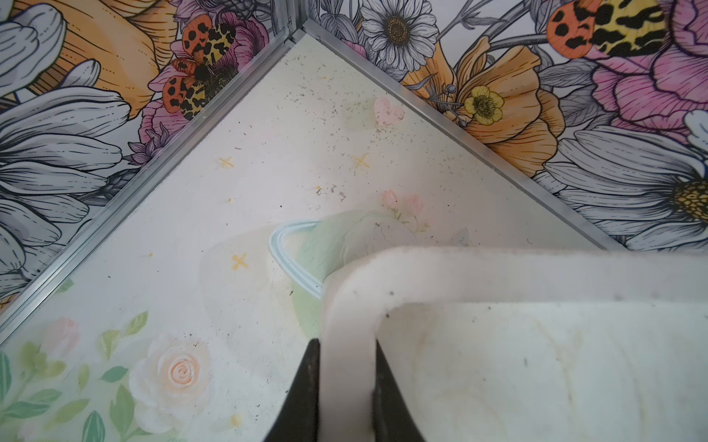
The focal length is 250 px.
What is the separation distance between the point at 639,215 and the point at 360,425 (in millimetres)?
494

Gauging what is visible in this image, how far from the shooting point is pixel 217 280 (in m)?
0.320

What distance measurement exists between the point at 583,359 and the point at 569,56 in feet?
0.979

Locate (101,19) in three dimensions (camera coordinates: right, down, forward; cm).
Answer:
(-24.1, -17.9, 24.1)

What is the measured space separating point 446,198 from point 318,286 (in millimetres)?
218

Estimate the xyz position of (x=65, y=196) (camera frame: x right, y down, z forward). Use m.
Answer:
(-0.341, -0.021, 0.297)

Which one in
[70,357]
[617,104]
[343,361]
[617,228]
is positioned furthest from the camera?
[617,228]

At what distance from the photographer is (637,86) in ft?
0.812

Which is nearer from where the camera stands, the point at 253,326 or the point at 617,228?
the point at 253,326

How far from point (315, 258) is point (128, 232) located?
0.819 feet

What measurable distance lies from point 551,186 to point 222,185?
50.2 cm

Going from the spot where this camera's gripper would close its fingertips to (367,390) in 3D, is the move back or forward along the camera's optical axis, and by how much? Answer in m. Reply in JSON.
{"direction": "back", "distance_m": 0.028}

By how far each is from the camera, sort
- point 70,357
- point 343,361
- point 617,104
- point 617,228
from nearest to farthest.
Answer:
1. point 343,361
2. point 617,104
3. point 70,357
4. point 617,228

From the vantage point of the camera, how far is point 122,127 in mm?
309

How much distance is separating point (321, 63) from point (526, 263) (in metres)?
0.430

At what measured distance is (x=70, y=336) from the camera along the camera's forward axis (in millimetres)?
297

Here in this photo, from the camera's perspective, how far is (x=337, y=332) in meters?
0.069

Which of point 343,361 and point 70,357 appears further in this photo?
point 70,357

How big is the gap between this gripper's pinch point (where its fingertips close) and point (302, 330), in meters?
0.241

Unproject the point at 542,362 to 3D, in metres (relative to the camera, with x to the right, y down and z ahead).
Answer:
(0.083, 0.059, 0.106)

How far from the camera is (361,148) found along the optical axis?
1.236ft

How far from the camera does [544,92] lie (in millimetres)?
304

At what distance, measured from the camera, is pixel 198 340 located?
303 mm

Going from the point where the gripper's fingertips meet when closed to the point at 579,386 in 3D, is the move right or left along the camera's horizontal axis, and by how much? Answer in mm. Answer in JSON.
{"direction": "right", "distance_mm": 102}

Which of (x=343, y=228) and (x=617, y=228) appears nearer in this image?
(x=343, y=228)

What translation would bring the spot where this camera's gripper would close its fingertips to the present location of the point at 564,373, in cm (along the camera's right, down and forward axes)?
(9.5, 1.5, 1.3)

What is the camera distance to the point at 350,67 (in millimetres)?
413
